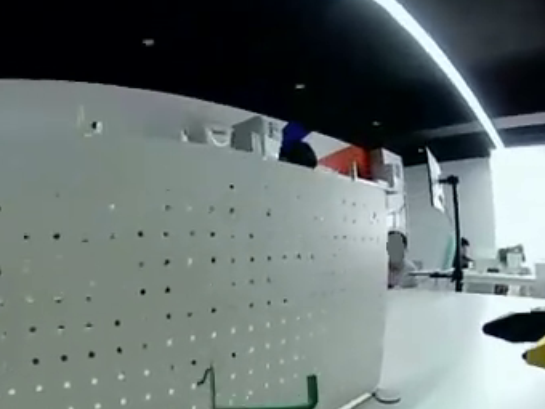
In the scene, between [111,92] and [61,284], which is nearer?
[61,284]

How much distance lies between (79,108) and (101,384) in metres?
2.817

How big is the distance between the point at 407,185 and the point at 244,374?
5554 mm

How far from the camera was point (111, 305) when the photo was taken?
25.8cm

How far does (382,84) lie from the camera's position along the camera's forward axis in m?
3.564

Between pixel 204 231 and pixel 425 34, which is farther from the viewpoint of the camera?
pixel 425 34

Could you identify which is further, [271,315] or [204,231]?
[271,315]

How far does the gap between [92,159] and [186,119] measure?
3059 millimetres

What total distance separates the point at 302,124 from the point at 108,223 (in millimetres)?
4233

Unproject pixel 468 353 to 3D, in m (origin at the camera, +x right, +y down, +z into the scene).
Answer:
(0.540, 0.346, 0.726)

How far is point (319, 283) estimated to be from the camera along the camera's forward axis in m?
0.446

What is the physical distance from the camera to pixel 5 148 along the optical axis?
0.211m

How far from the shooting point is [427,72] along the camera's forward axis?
10.887 ft

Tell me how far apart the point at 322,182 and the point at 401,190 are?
4886 millimetres

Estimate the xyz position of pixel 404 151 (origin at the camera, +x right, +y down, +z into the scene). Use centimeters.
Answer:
(222.5, -95.3, 537.3)

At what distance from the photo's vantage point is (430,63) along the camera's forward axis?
10.311 feet

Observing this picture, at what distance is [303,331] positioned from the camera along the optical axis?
417 millimetres

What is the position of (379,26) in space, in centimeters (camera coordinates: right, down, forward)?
(100.1, -160.2, 262.6)

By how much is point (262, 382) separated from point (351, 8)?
2842 millimetres

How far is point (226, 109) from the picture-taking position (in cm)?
349.4

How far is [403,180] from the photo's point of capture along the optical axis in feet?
16.871

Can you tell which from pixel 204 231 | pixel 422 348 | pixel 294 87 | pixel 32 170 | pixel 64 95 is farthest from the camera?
pixel 294 87

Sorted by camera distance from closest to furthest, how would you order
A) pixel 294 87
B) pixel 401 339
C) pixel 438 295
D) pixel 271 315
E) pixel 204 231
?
pixel 204 231 < pixel 271 315 < pixel 401 339 < pixel 438 295 < pixel 294 87
